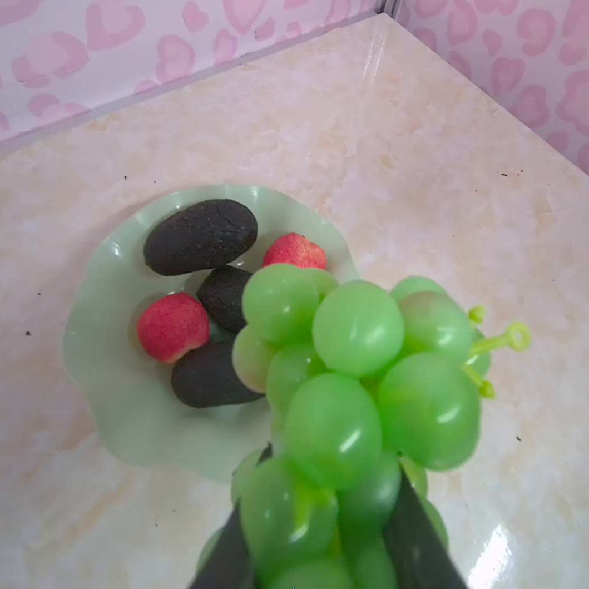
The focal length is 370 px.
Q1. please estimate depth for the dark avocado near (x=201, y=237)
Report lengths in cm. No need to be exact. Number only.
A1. 30

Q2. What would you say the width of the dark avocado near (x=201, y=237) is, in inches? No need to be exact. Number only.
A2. 2

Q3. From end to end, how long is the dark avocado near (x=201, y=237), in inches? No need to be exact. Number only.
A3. 4

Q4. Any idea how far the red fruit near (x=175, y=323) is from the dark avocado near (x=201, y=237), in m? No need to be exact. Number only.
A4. 0.07

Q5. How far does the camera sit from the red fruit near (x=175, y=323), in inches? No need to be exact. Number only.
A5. 11

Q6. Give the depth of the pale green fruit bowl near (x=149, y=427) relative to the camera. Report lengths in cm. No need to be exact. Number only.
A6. 26

